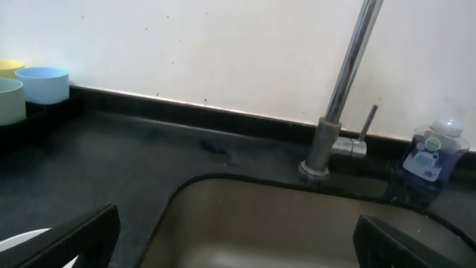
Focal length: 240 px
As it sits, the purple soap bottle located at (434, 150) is 114 mm tall.
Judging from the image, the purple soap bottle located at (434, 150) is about 123 mm long.
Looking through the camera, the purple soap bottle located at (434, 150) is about 409 mm away.
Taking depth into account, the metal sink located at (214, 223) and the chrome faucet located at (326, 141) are 217 mm apart.
